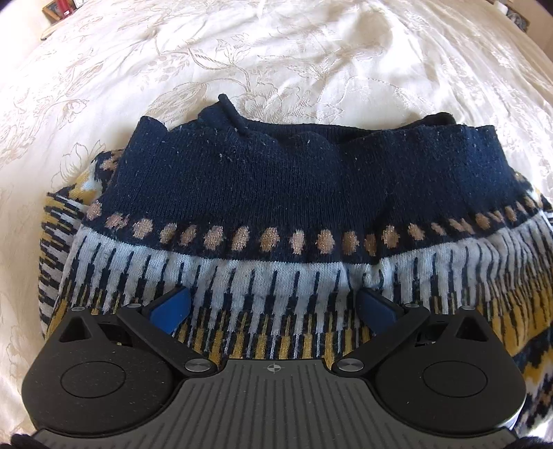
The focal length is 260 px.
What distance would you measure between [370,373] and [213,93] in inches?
7.82

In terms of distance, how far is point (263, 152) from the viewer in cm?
13.6

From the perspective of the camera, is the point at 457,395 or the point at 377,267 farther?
the point at 377,267

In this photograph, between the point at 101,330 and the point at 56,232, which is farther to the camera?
the point at 56,232

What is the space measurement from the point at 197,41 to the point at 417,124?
229 millimetres

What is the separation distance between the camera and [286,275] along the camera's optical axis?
0.112m

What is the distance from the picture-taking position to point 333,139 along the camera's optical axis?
6.18 inches

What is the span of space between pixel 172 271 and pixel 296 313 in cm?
6.2

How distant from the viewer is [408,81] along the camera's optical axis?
180 millimetres

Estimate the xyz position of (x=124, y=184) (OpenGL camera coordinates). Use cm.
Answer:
(-8.3, 2.5, -12.6)

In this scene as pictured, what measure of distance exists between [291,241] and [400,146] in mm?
91

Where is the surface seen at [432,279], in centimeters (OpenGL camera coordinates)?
(7.9, -2.5, -10.7)

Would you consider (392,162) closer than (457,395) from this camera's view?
No

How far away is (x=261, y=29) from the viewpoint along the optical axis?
219 millimetres

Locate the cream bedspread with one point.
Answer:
[311, 55]

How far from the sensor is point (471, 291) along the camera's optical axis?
107 millimetres

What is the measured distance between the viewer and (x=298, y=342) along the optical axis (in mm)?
107

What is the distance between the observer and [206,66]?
0.189 m
